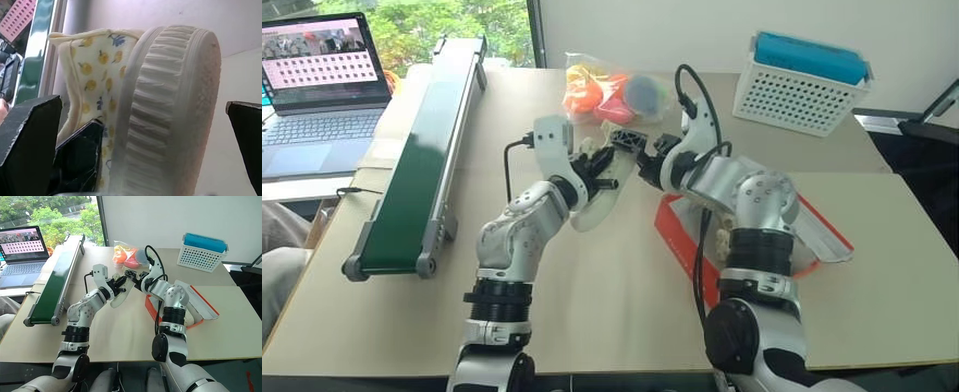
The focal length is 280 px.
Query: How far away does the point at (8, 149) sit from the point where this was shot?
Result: I'd say 6.1 cm.
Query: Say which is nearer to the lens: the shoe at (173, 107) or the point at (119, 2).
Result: The shoe at (173, 107) is the nearer one.
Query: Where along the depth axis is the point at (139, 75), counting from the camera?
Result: Approximately 9.9 cm.
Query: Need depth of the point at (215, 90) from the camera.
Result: The point at (215, 90) sits about 11.6 cm away.
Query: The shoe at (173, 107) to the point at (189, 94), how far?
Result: roughly 0.7 cm
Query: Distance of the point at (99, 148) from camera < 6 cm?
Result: Nope
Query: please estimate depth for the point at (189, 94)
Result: 9.4 cm, roughly.
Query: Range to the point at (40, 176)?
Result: Depth: 7.7 cm.
